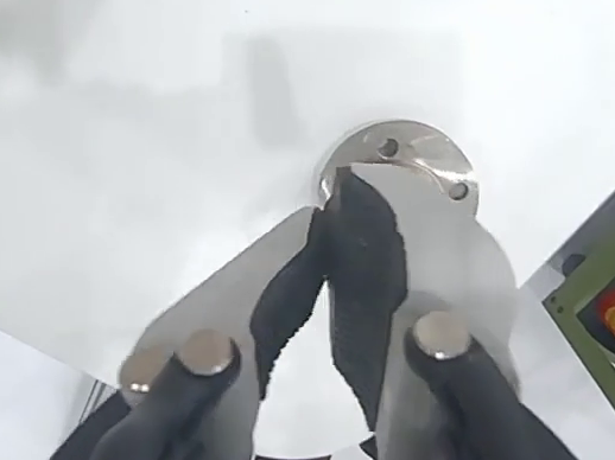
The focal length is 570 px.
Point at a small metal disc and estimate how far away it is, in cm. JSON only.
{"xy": [425, 151], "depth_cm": 19.3}
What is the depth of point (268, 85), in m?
0.19
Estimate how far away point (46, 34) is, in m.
0.18
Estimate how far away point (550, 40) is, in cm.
18.4
